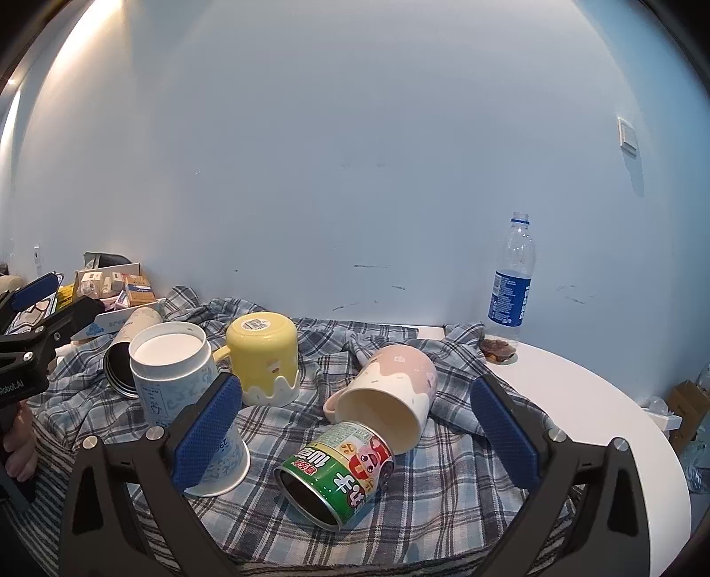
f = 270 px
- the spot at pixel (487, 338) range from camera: 41.1cm
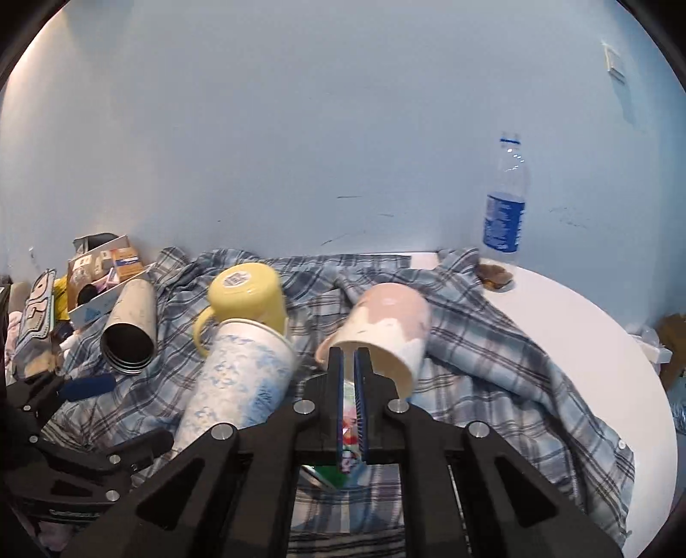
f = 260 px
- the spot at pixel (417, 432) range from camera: 6.7cm
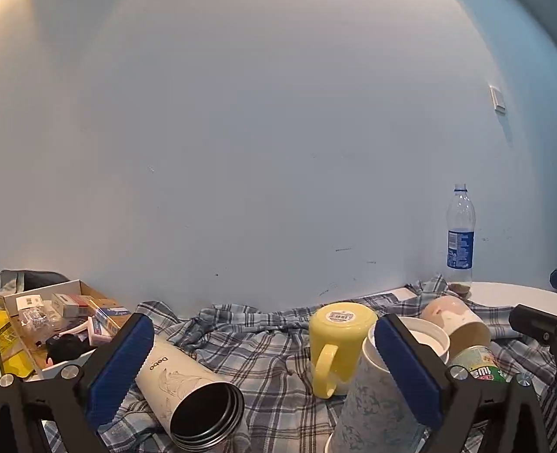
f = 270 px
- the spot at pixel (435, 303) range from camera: 31.1cm
